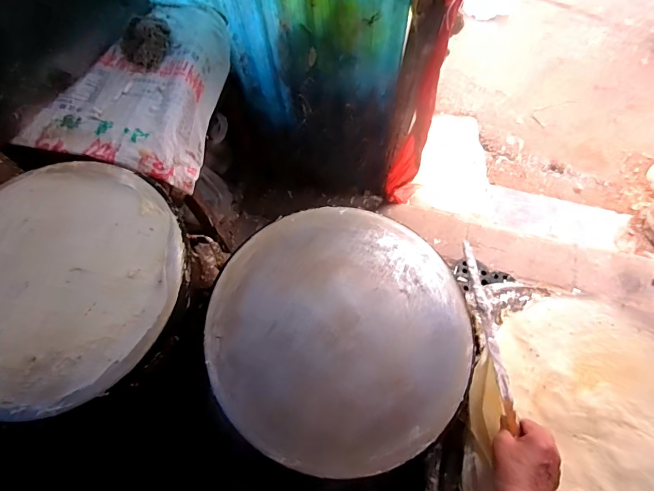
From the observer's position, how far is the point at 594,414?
0.590m

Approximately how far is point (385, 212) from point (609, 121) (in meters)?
1.546

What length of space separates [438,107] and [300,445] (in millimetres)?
1984

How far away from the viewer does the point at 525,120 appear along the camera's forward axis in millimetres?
2128

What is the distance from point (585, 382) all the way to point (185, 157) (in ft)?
2.778

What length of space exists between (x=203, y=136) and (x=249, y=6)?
33.1 centimetres

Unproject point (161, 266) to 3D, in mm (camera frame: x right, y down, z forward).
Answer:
(-237, 31, 543)

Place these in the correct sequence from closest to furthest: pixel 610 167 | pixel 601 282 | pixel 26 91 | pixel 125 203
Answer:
pixel 125 203 < pixel 26 91 < pixel 601 282 < pixel 610 167

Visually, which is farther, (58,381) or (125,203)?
(125,203)

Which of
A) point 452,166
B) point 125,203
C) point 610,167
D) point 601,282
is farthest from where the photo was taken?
point 610,167

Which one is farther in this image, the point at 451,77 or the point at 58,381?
the point at 451,77

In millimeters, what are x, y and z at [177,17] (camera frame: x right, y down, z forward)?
(-364, -553, 927)

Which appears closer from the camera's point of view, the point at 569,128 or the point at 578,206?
the point at 578,206

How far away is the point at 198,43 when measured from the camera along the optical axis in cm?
89.6

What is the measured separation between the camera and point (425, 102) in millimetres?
976

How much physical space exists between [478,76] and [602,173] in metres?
0.824

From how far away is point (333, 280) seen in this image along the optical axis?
22.39 inches

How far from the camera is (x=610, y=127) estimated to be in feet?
6.964

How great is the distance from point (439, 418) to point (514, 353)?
20.5 centimetres

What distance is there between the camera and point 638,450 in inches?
22.60

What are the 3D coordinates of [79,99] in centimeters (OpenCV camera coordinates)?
(-54.8, -32.1, 83.5)

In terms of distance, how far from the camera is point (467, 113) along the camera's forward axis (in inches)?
82.18

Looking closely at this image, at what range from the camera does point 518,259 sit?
145.2 cm
